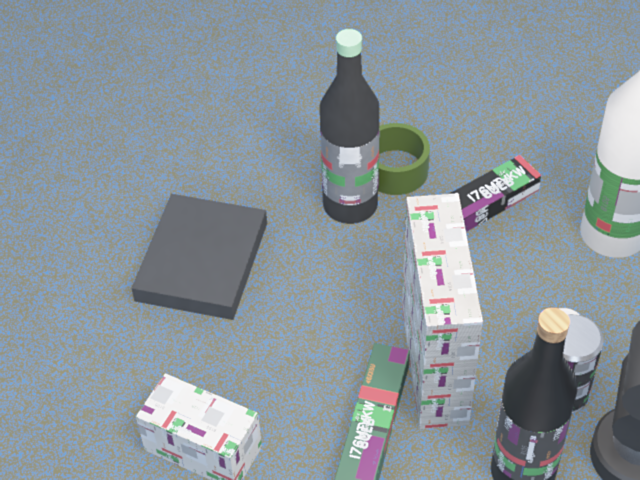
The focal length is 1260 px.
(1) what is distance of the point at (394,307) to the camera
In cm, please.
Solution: 162 centimetres
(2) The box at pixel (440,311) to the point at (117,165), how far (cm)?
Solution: 63 centimetres
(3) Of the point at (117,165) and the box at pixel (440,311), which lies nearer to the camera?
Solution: the box at pixel (440,311)
